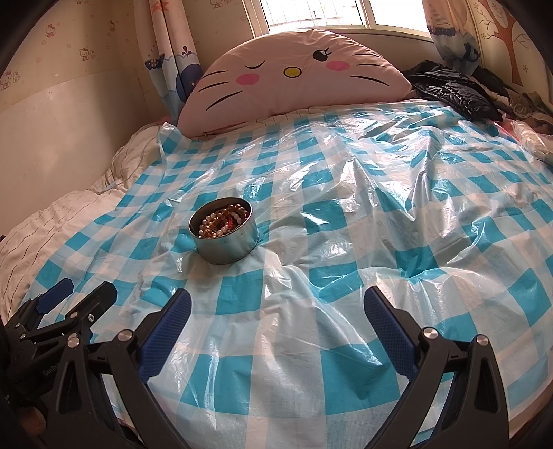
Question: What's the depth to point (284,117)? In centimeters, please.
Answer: 79.6 centimeters.

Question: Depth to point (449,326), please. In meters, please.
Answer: 0.127 meters.

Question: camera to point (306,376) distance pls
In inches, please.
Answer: 5.3 inches.

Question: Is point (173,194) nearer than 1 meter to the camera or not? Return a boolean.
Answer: True

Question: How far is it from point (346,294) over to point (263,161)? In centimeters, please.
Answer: 42.2 centimeters.

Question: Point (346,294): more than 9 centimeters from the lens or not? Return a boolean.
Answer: True

